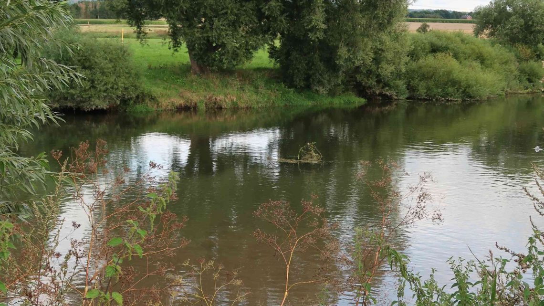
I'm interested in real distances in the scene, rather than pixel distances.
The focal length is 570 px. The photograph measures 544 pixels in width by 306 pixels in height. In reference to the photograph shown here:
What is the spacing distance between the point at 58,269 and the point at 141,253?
16.9ft

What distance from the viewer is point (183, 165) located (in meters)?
17.9

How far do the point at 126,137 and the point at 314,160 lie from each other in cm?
846

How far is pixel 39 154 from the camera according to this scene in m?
8.25

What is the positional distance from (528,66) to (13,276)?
159 ft

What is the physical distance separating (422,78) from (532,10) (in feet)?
57.6

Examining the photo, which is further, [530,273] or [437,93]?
[437,93]

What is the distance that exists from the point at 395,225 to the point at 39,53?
751cm

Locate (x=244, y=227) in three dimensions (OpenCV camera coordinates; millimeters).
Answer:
(-569, 1554, 11820)

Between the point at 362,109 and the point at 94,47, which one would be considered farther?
the point at 362,109

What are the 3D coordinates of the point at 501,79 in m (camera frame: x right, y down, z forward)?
(17.59, -5.66, 43.62)

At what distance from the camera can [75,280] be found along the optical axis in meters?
8.80

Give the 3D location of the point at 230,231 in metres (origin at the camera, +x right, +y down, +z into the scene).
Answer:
(-0.84, 1.59, 11.60)

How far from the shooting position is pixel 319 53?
112 ft

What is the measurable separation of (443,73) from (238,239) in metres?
31.5

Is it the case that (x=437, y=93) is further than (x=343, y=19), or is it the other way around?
(x=437, y=93)

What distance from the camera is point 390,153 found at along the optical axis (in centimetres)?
2011

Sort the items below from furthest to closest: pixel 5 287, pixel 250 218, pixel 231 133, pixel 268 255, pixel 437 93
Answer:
pixel 437 93, pixel 231 133, pixel 250 218, pixel 268 255, pixel 5 287

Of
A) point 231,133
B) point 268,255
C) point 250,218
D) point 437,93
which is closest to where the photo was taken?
point 268,255

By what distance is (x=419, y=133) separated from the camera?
82.3 ft

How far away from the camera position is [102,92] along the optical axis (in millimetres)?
28422

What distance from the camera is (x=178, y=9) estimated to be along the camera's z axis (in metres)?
30.0

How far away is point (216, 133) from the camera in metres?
24.3
